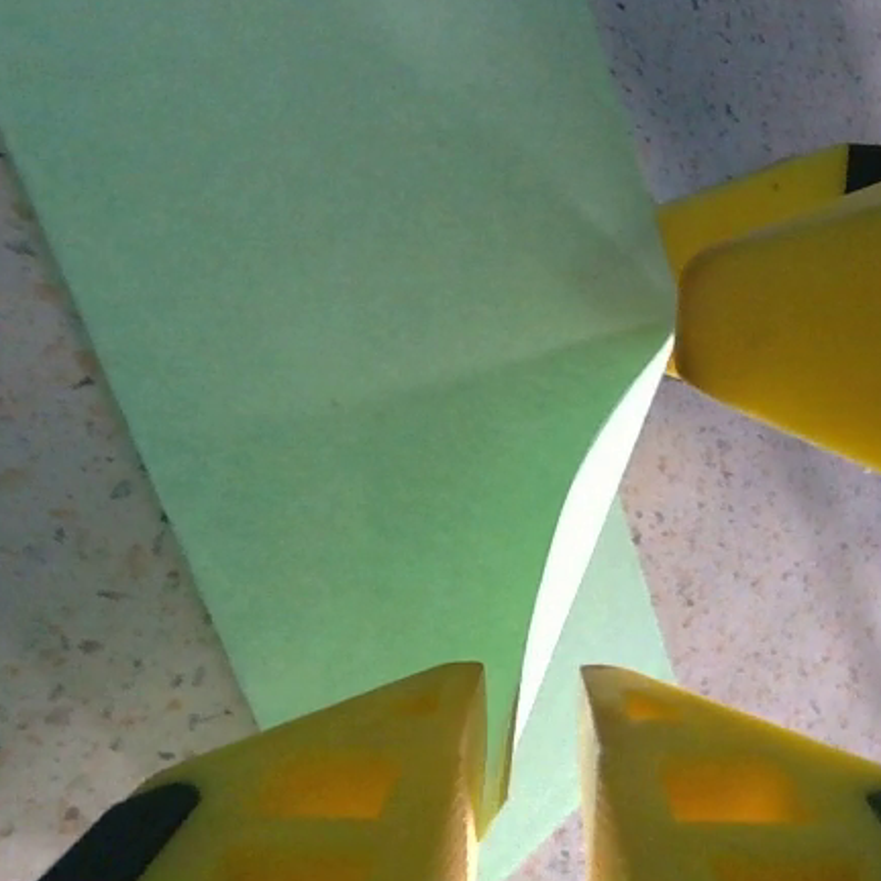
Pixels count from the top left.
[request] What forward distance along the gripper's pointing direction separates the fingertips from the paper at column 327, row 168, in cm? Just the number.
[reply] 8.2
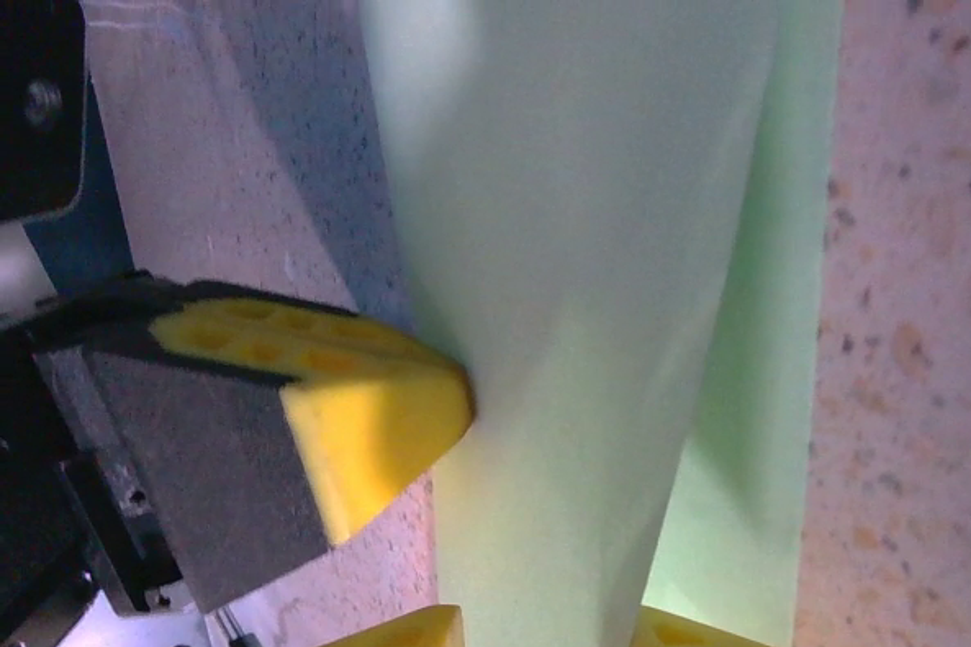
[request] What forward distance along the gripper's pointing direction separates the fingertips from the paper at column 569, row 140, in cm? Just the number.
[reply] 4.2
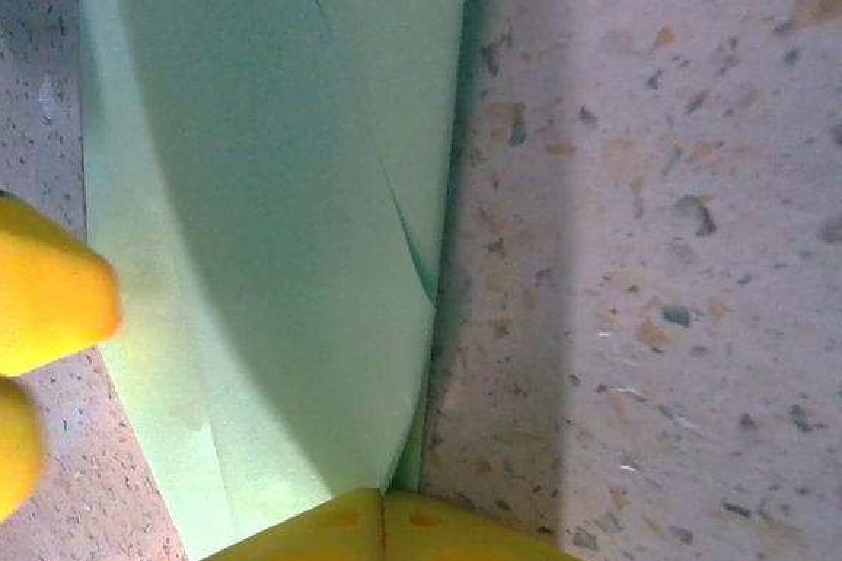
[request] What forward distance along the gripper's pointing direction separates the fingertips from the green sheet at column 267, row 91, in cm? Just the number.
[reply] 2.6
